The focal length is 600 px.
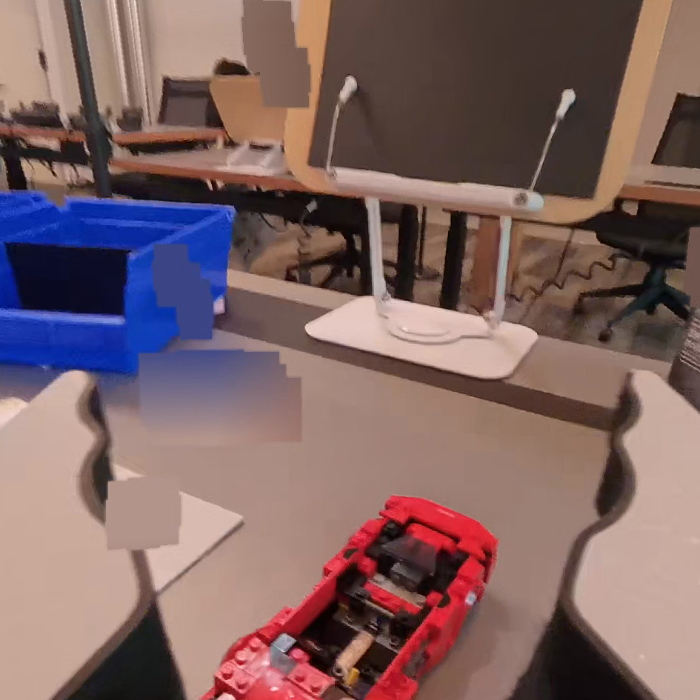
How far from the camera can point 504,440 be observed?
0.452 metres

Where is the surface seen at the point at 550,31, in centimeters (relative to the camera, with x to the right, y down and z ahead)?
(16.8, -26.3, 51.8)

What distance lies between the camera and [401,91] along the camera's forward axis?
0.580 metres

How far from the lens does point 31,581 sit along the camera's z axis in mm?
73

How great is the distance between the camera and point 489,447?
1.456 ft

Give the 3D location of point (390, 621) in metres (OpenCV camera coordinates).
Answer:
(0.019, 0.126, 0.266)

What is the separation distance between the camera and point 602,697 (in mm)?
63

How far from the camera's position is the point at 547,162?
0.522 m

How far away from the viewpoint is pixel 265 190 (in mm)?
2186

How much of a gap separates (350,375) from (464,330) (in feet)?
0.554

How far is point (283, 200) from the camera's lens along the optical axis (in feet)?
7.007

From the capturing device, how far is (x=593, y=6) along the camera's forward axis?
50.2cm

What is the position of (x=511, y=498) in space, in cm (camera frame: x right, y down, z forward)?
(10.7, 9.9, 38.2)
